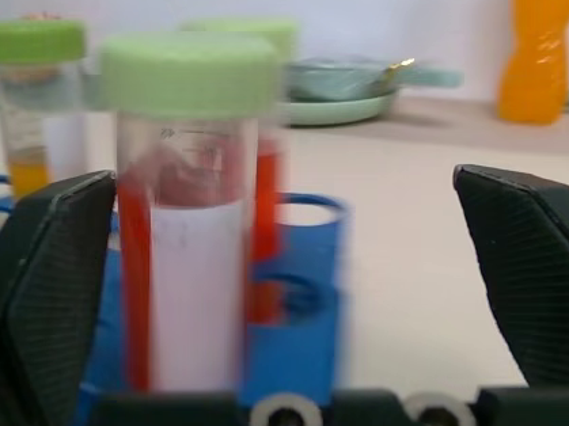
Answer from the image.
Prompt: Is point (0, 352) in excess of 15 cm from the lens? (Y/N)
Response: N

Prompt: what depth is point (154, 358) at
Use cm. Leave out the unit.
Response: 10.9

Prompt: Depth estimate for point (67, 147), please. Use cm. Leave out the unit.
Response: 17.1

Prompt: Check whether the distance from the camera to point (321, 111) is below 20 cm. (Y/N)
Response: N

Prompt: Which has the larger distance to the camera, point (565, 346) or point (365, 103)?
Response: point (365, 103)

